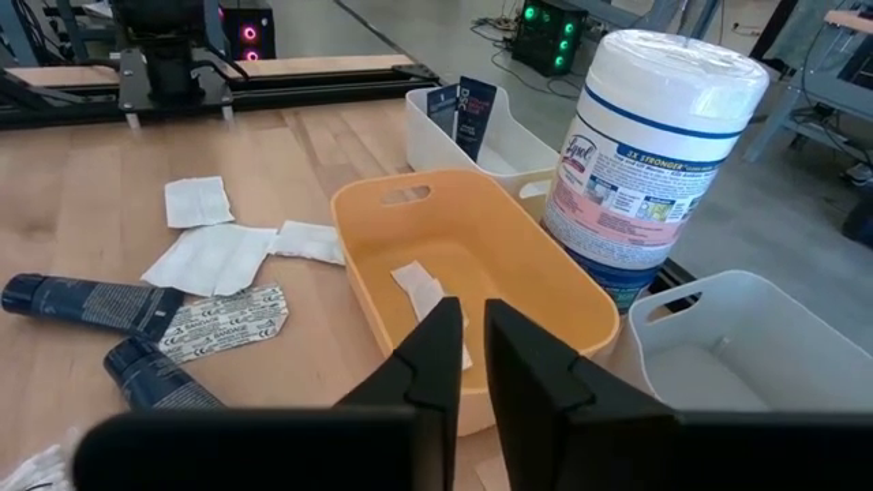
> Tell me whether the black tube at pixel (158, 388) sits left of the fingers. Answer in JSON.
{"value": true}
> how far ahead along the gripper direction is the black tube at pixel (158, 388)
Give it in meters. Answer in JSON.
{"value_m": 0.121}
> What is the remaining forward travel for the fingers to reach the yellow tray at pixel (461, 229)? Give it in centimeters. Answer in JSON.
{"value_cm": 29.7}
